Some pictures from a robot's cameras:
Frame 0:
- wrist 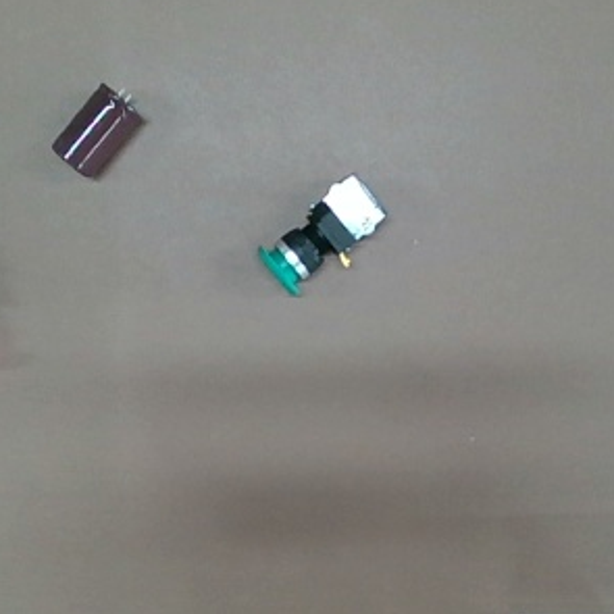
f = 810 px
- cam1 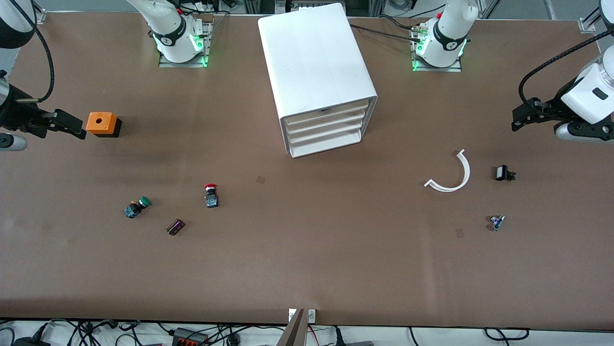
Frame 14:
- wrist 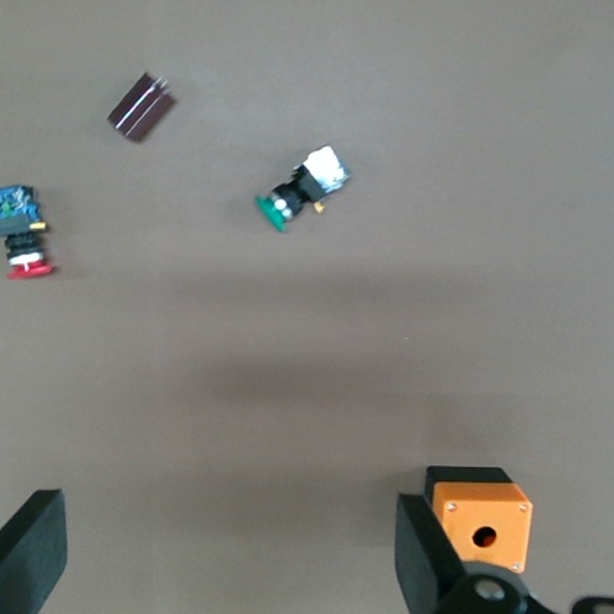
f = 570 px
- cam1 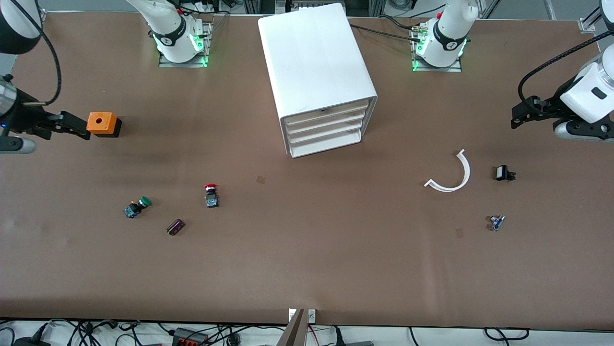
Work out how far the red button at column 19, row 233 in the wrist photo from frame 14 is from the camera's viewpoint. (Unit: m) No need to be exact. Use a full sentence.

The range from the camera to the red button at column 19, row 233 in the wrist photo from frame 14 is 0.49 m.

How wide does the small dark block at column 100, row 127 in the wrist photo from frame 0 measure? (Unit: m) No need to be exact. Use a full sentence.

To grasp the small dark block at column 100, row 127 in the wrist photo from frame 0, the gripper must open about 0.03 m.

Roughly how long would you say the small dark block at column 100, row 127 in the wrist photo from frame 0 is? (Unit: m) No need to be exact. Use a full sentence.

The estimated length of the small dark block at column 100, row 127 in the wrist photo from frame 0 is 0.05 m.

